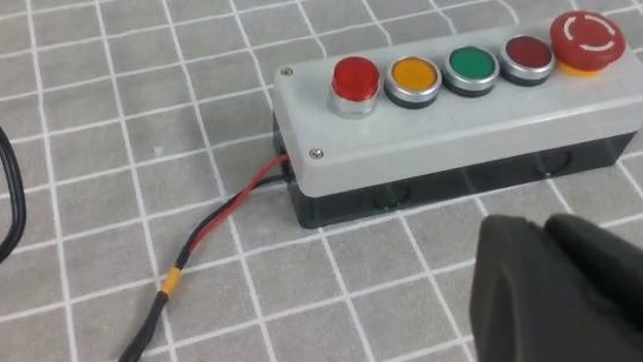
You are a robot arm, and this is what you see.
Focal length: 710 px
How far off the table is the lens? It's 0.357m up.
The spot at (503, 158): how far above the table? It's 0.030m up.
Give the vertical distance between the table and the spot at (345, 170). Its height is 0.055m.
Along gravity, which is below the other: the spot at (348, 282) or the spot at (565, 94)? The spot at (348, 282) is lower.
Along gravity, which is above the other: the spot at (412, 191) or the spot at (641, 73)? It's the spot at (641, 73).
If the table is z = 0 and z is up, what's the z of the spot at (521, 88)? Its height is 0.065m.
